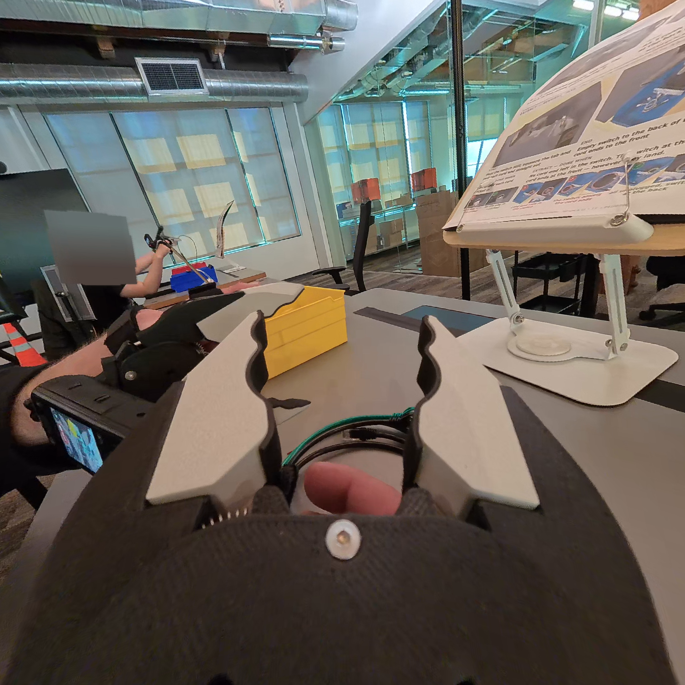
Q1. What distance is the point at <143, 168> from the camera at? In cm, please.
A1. 415.8

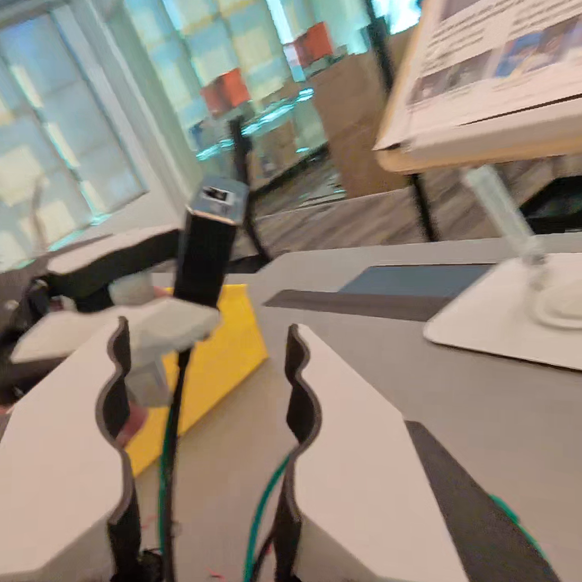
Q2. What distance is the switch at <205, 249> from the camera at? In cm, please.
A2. 17.2

